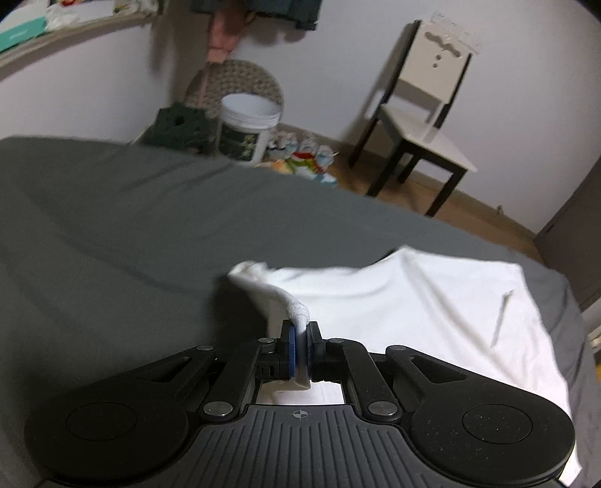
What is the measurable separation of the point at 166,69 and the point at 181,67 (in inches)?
5.08

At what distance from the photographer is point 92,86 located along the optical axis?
0.510m

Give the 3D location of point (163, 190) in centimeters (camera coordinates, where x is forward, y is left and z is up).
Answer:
(25.2, 13.5, 7.2)

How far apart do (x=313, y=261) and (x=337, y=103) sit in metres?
1.322

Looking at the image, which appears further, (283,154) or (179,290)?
(283,154)

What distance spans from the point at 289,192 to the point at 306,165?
0.889m

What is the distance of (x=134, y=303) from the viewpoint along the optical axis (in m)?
0.179

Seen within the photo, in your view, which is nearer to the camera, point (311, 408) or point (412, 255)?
point (311, 408)

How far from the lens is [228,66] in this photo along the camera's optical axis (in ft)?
3.603

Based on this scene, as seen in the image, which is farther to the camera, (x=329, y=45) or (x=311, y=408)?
(x=329, y=45)

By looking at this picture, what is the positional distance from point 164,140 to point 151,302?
2.630 ft

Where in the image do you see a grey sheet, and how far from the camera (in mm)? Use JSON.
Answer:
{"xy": [131, 225], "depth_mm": 217}

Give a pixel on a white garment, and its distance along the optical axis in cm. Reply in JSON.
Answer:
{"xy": [413, 311], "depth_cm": 26.0}

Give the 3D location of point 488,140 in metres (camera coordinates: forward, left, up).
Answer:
(1.326, -1.161, 0.749)

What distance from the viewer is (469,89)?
1.103 metres

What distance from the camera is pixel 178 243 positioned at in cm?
22.3

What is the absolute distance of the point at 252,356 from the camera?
3.65 inches

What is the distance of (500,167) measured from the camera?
4.776 ft

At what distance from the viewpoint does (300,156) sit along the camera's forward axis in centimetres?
114.7
